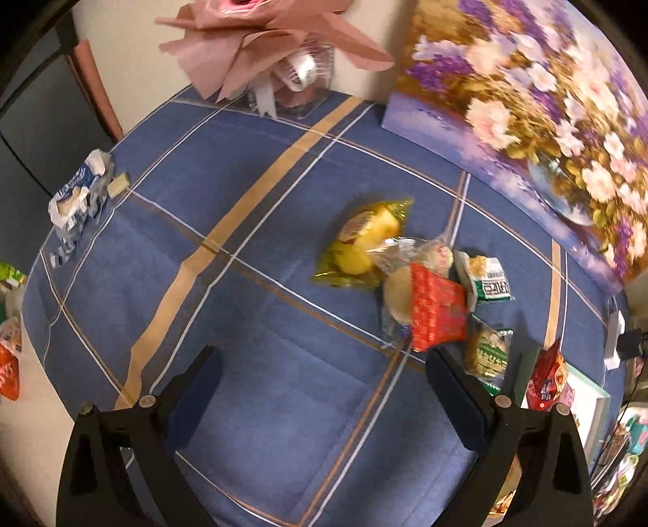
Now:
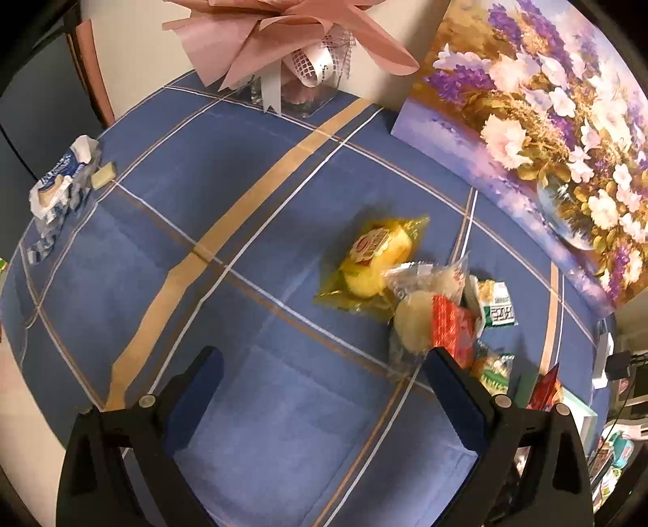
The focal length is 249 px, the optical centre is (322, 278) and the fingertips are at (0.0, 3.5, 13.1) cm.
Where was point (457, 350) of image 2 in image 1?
[450, 324]
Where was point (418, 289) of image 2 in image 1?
[403, 264]
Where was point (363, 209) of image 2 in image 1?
[356, 198]
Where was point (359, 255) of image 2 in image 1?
[346, 236]
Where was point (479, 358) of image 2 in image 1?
[474, 332]
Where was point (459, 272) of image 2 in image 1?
[441, 245]
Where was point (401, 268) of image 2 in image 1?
[387, 246]
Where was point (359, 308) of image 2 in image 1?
[349, 284]
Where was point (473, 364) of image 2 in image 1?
[468, 338]
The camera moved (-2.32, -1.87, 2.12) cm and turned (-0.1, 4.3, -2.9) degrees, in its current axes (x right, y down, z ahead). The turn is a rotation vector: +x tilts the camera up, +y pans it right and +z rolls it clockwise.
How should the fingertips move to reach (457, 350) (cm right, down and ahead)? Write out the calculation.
Same point in image 1: (450, 324)
Lens distortion: too large to triangulate
Estimated depth ~ 17.8 cm
Right of the camera ~ 11.1 cm
Down from the camera ~ 5.9 cm
Offset = (right, down, depth) - fingertips = (11.1, 5.9, 17.8) - (0.0, 3.5, 13.1) = (11.1, 2.4, 4.7) cm
Between the fingers? no
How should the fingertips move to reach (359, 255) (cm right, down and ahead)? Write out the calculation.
Same point in image 1: (346, 236)
Lens distortion: small
Corrected for the turn = (346, 236) rotated by (0.1, -4.3, 2.9) degrees = (329, 237)
Disparity in x = 329 - 359 = -30 px
Pixels from centre = 329 - 322 = 7 px
Depth = (focal length * move right - pixels from centre * move ahead) / disparity = (249 * (-2.32) - 7 * 2.12) / (-30) = (-577.68 - 14.84) / (-30) = -592.52 / (-30) = 19.8 cm
Right of the camera = (x - centre x) * depth / focal length = (359 - 322) * 19.8 / 249 = 2.9 cm
Down from the camera = (y - centre y) * depth / focal length = (255 - 278) * 19.8 / 249 = -1.8 cm
Offset = (right, down, depth) - fingertips = (2.9, -1.8, 19.8) - (0.0, 3.5, 13.1) = (2.9, -5.3, 6.7) cm
Between the fingers? no
